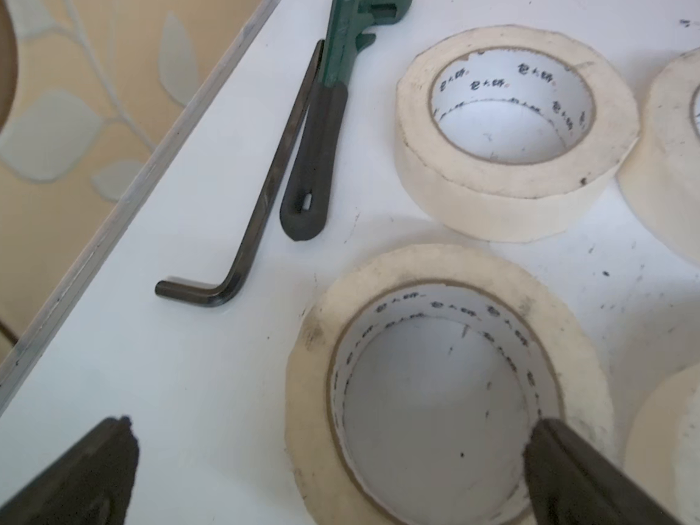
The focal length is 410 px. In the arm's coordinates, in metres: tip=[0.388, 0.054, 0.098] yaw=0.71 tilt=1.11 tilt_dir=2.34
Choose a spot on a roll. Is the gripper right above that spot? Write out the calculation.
Roll: pixel (445, 265)
Where the gripper would land: (352, 467)
Offset right in the image ≈ 0.042 m
Offset up in the image ≈ 0.067 m
Image right, in the arm's axes = (cos(yaw), sin(yaw)) = (cos(0.71), sin(0.71)) = (0.758, 0.652)
Image up, in the arm's axes = (-sin(yaw), cos(yaw)) = (-0.652, 0.758)
Move = offset right * image right + offset up * image up = 0.042 * (0.758, 0.652) + 0.067 * (-0.652, 0.758) = (-0.012, 0.078) m
Target = tip + move = (0.388, 0.054) + (-0.012, 0.078) = (0.376, 0.132) m
Distance to move = sqrt((-0.012)^2 + 0.078^2) = 0.079 m
Lined up (within 0.02 m)? 0.079 >= 0.02, so no
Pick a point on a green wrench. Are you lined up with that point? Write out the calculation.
Green wrench: pixel (357, 27)
Where the gripper would land: (352, 467)
Offset right in the image ≈ 0.013 m
Offset up in the image ≈ 0.253 m
Image right, in the arm's axes = (cos(yaw), sin(yaw)) = (cos(0.71), sin(0.71)) = (0.758, 0.652)
Image up, in the arm's axes = (-sin(yaw), cos(yaw)) = (-0.652, 0.758)
Move = offset right * image right + offset up * image up = 0.013 * (0.758, 0.652) + 0.253 * (-0.652, 0.758) = (-0.155, 0.200) m
Target = tip + move = (0.388, 0.054) + (-0.155, 0.200) = (0.233, 0.254) m
Distance to move = sqrt((-0.155)^2 + 0.200^2) = 0.253 m
Lined up (within 0.02 m)? 0.253 >= 0.02, so no
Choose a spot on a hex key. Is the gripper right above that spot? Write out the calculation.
Hex key: pixel (255, 223)
Where the gripper would land: (352, 467)
Offset right in the image ≈ -0.053 m
Offset up in the image ≈ 0.116 m
Image right, in the arm's axes = (cos(yaw), sin(yaw)) = (cos(0.71), sin(0.71)) = (0.758, 0.652)
Image up, in the arm's axes = (-sin(yaw), cos(yaw)) = (-0.652, 0.758)
Move = offset right * image right + offset up * image up = -0.053 * (0.758, 0.652) + 0.116 * (-0.652, 0.758) = (-0.116, 0.053) m
Target = tip + move = (0.388, 0.054) + (-0.116, 0.053) = (0.272, 0.107) m
Distance to move = sqrt((-0.116)^2 + 0.053^2) = 0.128 m
Lined up (within 0.02 m)? 0.128 >= 0.02, so no
